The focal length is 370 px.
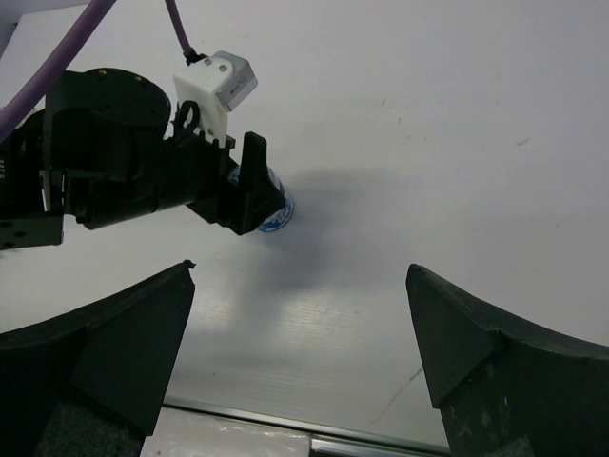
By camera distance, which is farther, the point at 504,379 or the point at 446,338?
the point at 446,338

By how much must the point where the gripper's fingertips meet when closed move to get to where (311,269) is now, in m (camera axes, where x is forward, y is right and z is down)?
(0.297, 0.004, 0.033)

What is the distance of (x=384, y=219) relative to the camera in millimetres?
445

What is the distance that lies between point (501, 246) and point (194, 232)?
1.242ft

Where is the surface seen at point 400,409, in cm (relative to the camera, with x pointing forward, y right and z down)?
(37.1, 8.7, 18.4)

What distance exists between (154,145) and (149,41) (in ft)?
1.76

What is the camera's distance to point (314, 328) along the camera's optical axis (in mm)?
420

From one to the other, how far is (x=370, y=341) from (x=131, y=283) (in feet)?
1.07

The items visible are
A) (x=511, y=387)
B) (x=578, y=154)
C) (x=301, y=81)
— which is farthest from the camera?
(x=301, y=81)

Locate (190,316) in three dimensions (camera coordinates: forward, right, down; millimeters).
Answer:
(463, -152, 113)

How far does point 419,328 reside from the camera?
0.13 meters

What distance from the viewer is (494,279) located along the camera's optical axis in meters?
0.39

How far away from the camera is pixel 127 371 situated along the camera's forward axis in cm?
9.8

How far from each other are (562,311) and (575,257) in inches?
2.32

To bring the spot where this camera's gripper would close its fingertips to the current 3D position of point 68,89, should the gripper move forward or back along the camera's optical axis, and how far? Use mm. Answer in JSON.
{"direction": "forward", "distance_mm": 70}

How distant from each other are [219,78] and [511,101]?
1.188ft

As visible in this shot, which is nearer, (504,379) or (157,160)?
(504,379)

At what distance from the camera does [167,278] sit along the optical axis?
0.415ft

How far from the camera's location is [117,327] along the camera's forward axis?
3.69 inches

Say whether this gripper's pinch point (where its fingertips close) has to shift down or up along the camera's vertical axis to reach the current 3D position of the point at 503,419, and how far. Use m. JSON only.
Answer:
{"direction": "down", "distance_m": 0.020}

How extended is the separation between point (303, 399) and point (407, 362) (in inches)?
4.64

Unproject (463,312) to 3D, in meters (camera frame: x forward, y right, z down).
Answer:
(0.095, 0.038, 0.022)

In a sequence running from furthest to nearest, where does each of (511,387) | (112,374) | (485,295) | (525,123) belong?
(525,123)
(485,295)
(112,374)
(511,387)

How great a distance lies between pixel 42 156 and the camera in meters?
0.25

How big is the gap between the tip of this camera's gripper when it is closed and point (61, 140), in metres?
0.18

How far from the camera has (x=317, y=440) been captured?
0.38 metres

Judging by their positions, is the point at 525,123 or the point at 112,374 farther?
the point at 525,123
